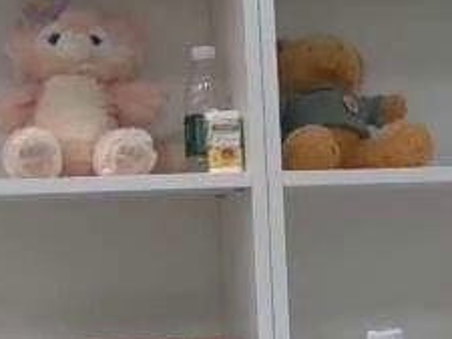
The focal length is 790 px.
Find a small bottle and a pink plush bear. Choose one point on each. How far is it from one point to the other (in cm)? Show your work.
Small bottle: pixel (201, 87), depth ≈ 105.0 cm
Pink plush bear: pixel (77, 117), depth ≈ 102.7 cm
Offset across the image ≈ 16.9 cm
Depth offset = 105.0 - 102.7 = 2.3 cm
Distance = √(offset across the image² + depth offset²) = √(16.9² + 2.3²) = 17.1 cm
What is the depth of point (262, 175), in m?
0.948
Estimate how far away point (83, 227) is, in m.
1.163
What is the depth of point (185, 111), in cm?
106.4
